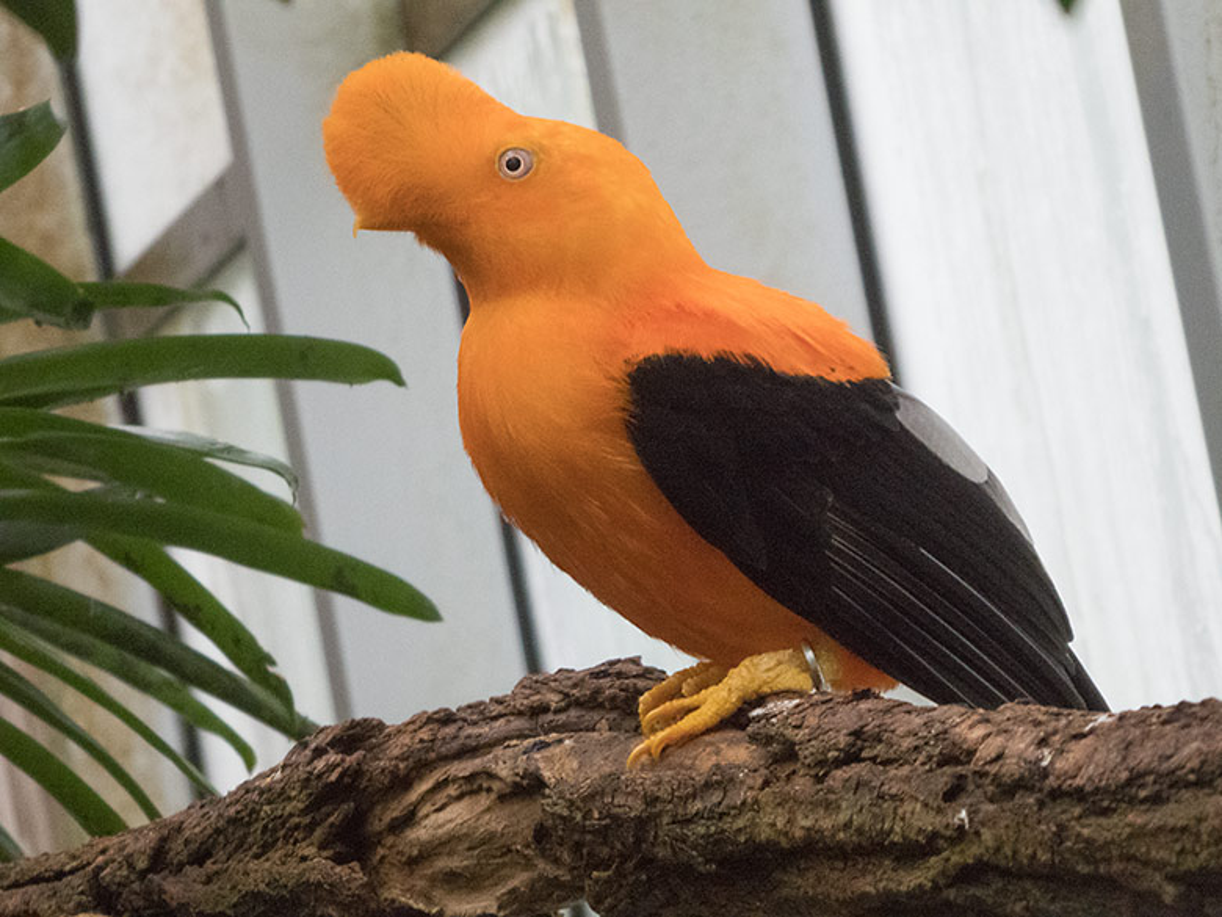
### is the orange bird at (699, 424) over 200 mm wide
No

### So how far away from us is the orange bird at (699, 424) in this picture?
Approximately 523 mm.

